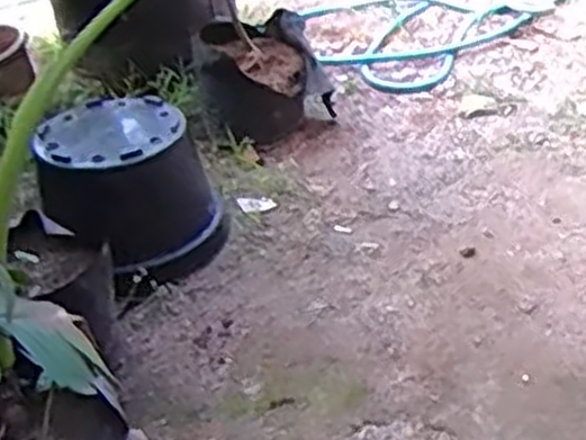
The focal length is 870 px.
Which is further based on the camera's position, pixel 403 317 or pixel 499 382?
pixel 403 317

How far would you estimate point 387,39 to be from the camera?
2.103 metres

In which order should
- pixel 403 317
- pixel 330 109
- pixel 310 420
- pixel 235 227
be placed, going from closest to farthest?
pixel 310 420, pixel 403 317, pixel 235 227, pixel 330 109

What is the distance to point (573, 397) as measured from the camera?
3.863 feet

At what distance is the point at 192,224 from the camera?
1499 millimetres

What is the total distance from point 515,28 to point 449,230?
0.774 m

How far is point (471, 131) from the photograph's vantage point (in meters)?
1.782

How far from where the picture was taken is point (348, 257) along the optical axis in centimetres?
149.5

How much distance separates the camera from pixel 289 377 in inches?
50.41

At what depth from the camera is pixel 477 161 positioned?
1.698 m

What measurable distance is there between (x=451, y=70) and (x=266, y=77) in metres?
0.427

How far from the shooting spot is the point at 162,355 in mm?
1343

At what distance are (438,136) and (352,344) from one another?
62.0 centimetres

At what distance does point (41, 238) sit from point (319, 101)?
808 mm

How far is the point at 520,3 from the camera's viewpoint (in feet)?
7.112

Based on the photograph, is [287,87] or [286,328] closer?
[286,328]

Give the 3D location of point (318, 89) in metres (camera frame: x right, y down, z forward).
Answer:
(0.058, -0.285, 1.905)

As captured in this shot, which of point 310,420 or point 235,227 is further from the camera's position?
point 235,227

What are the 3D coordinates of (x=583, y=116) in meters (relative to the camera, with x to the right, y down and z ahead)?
(0.615, -0.221, 1.778)

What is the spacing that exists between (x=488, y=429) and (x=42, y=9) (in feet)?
6.041

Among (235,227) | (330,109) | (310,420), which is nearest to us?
(310,420)

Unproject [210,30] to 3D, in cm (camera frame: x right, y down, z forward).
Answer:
(-16.0, -37.9, 178.9)

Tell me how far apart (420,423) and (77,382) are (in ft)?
1.723
